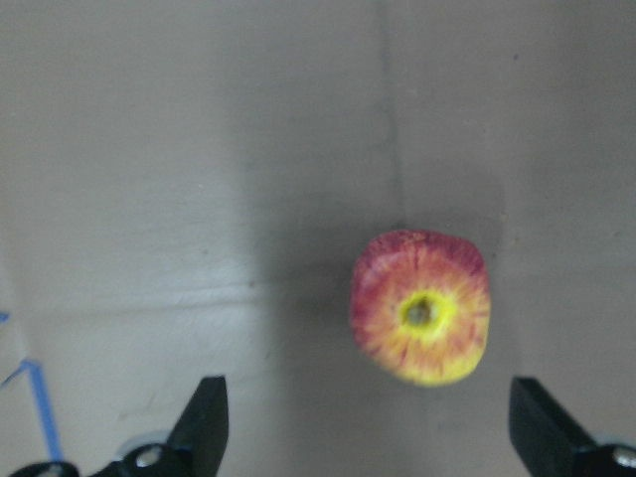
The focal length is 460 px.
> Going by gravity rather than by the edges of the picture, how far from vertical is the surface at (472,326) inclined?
68°
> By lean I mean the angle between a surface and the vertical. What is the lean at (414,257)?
68°
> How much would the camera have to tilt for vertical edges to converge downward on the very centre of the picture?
13°
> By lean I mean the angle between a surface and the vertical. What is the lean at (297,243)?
90°
